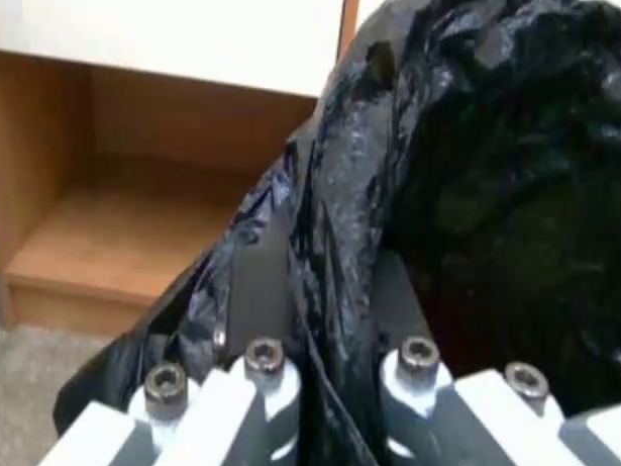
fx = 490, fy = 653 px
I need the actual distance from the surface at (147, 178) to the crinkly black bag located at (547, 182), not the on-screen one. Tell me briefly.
Estimated: 69.8 cm.

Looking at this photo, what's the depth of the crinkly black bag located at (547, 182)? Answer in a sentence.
The camera is 18.3 cm from the crinkly black bag located at (547, 182).

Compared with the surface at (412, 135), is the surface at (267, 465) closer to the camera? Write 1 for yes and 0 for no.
1

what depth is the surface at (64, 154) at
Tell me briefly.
About 70.4 cm from the camera.

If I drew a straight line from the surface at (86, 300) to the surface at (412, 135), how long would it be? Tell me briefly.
Estimated: 56.1 cm.

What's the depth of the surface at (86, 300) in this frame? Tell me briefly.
Somewhere near 59.6 cm.

